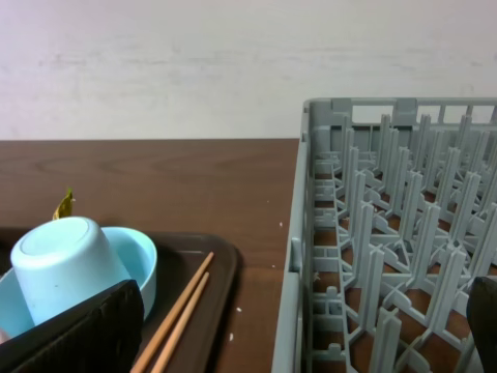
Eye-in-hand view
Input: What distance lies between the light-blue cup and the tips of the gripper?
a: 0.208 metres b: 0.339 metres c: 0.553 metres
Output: a
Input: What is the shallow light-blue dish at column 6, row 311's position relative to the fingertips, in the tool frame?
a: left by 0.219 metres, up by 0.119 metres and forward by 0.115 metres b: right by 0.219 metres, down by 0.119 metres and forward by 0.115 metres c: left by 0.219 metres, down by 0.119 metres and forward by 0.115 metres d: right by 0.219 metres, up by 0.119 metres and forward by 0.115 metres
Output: c
